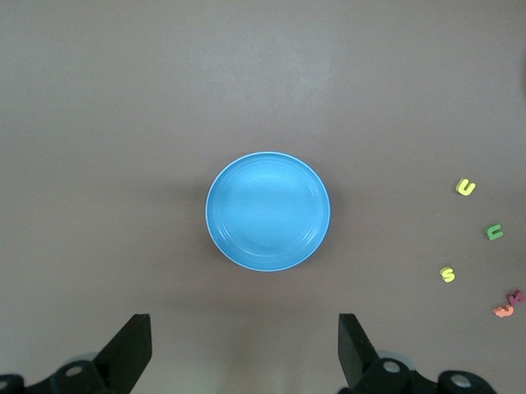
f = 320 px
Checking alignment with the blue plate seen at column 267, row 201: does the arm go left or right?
right
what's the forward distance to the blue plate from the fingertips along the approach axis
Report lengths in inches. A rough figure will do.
14
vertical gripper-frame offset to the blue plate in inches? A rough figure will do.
up by 1
